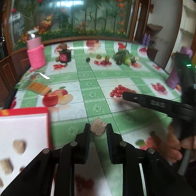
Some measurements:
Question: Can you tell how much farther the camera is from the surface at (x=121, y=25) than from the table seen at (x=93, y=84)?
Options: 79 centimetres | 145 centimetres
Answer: 79 centimetres

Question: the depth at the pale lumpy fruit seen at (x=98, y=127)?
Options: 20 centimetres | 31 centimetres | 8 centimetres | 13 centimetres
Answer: 13 centimetres

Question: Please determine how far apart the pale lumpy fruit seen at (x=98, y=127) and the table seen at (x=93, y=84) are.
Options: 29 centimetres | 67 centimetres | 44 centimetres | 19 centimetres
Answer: 19 centimetres

